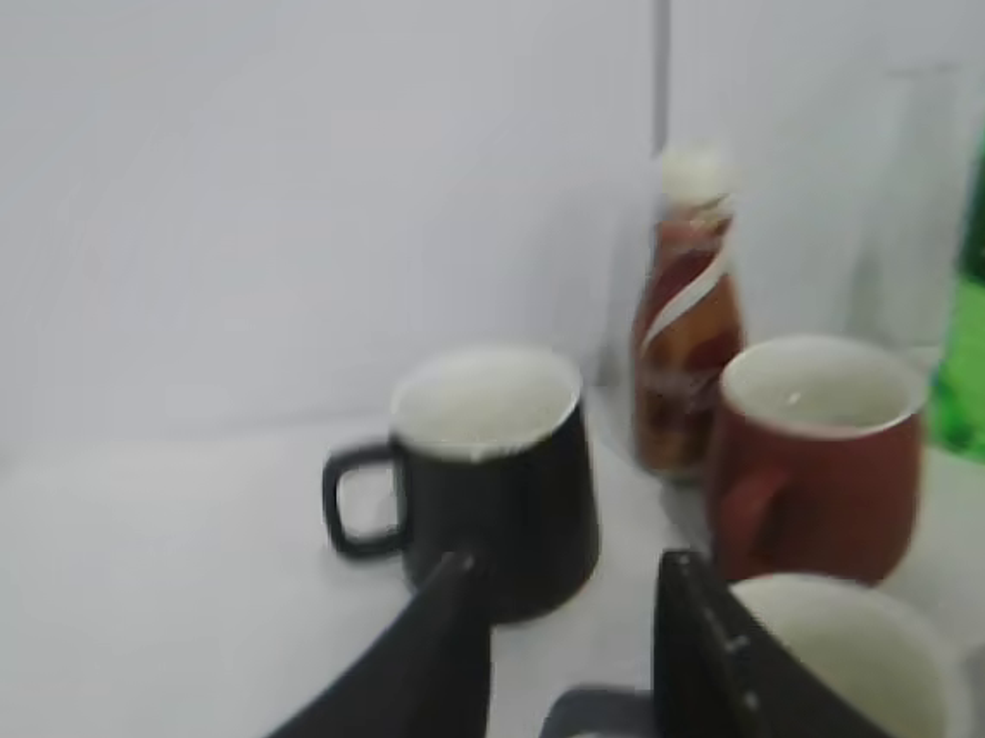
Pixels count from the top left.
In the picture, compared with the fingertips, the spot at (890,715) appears lower.
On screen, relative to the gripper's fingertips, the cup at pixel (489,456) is higher.
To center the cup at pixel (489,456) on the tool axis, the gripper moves 27 millimeters to the left and 66 millimeters down.
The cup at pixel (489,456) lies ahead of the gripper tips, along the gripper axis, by 186 millimeters.
